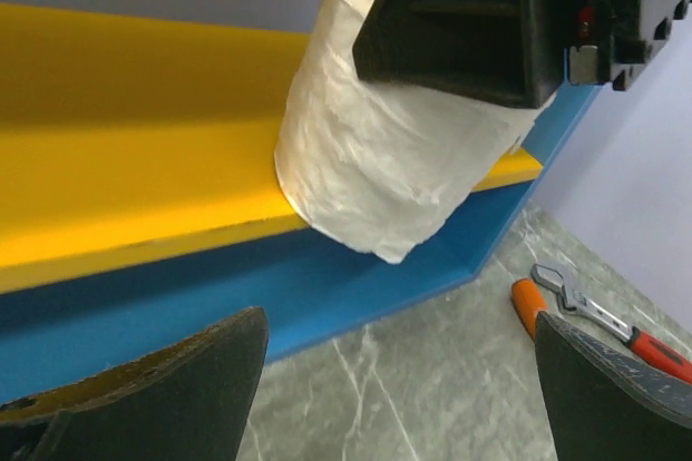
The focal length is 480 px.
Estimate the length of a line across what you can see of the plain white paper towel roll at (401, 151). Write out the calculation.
Actual span: about 9.1 cm
Endpoints: (294, 78), (466, 196)
Apparent span = sqrt((466 - 294)^2 + (196 - 78)^2) = 209 px
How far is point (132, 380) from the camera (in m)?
0.087
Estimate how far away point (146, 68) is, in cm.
27.5
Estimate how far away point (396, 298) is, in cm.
41.4
